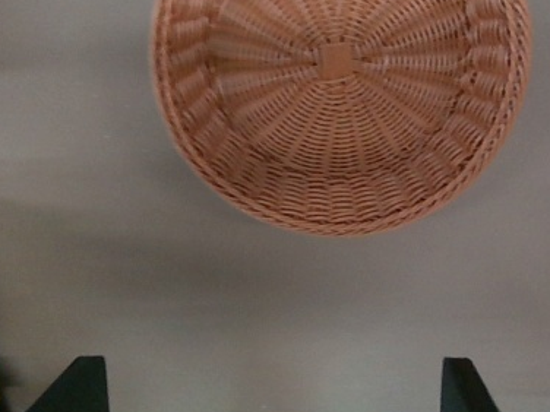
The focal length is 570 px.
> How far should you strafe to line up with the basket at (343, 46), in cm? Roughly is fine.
right 3 cm
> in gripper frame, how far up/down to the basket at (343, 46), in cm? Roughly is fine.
up 11 cm
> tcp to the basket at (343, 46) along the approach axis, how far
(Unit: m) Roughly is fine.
0.33 m
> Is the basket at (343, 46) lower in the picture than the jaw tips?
no
